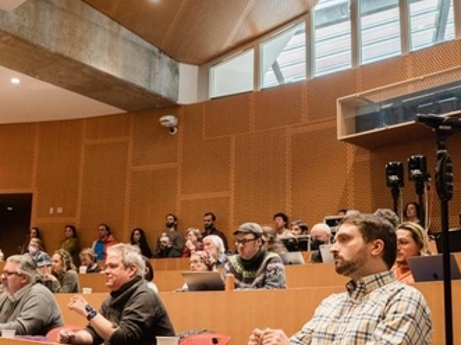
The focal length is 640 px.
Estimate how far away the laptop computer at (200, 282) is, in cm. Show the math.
Edges: (182, 282), (224, 281)
Real span ≈ 28.2 cm
Apparent span = sqrt((224 - 182)^2 + (282 - 281)^2) = 42 px
Distance = focal length * real span / apparent span = 640 * 28.2 / 42 = 429.7 cm
